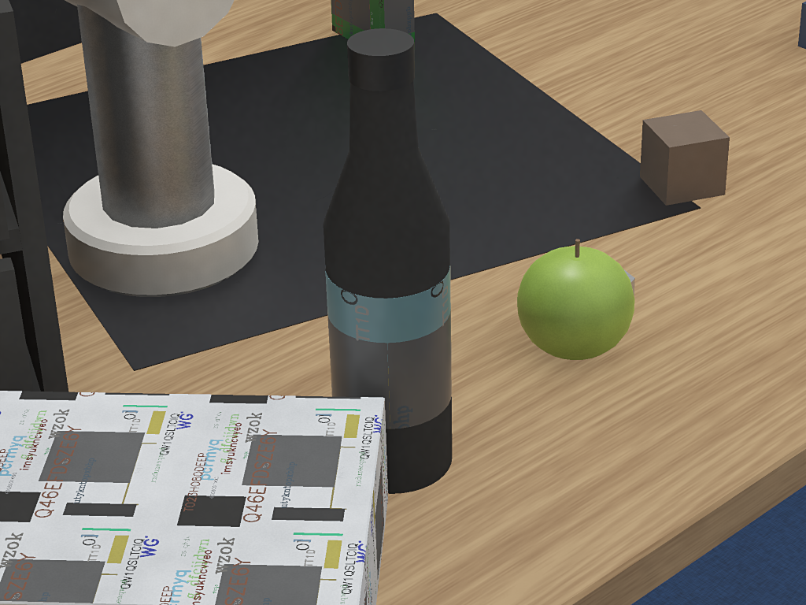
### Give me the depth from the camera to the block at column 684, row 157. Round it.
114 centimeters

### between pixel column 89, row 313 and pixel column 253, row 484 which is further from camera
Pixel column 89, row 313

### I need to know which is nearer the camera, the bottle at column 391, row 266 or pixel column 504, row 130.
The bottle at column 391, row 266

